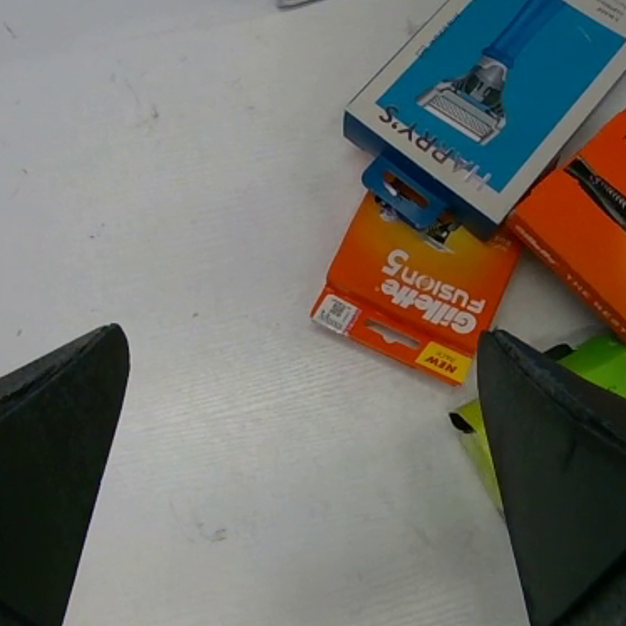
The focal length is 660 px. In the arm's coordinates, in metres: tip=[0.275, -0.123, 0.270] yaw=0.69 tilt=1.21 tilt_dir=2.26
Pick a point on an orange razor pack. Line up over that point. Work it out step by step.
Orange razor pack: at (414, 293)
Spot straight below the gripper: (330, 427)
Error right in the image ~ 0.049 m
Error up in the image ~ 0.075 m
Image right, in the arm's axes = (cos(yaw), sin(yaw)) = (cos(0.69), sin(0.69)) = (0.771, 0.637)
Image up, in the arm's axes = (-sin(yaw), cos(yaw)) = (-0.637, 0.771)
Move = error right * image right + error up * image up = 0.049 * (0.771, 0.637) + 0.075 * (-0.637, 0.771) = (-0.010, 0.089) m
Goal = tip + move = (0.275, -0.123) + (-0.010, 0.089) = (0.265, -0.034) m
Length of the move = sqrt((-0.010)**2 + 0.089**2) = 0.090 m
Lined up before moving (within 0.02 m)? 0.090 >= 0.02, so no
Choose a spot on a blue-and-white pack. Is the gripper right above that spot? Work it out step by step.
Blue-and-white pack: at (481, 101)
Spot straight below the gripper: (330, 427)
Error right in the image ~ 0.089 m
Error up in the image ~ 0.181 m
Image right, in the arm's axes = (cos(yaw), sin(yaw)) = (cos(0.69), sin(0.69)) = (0.771, 0.637)
Image up, in the arm's axes = (-sin(yaw), cos(yaw)) = (-0.637, 0.771)
Move = error right * image right + error up * image up = 0.089 * (0.771, 0.637) + 0.181 * (-0.637, 0.771) = (-0.047, 0.196) m
Goal = tip + move = (0.275, -0.123) + (-0.047, 0.196) = (0.228, 0.073) m
Length of the move = sqrt((-0.047)**2 + 0.196**2) = 0.202 m
Lined up (within 0.02 m)? 0.202 >= 0.02, so no
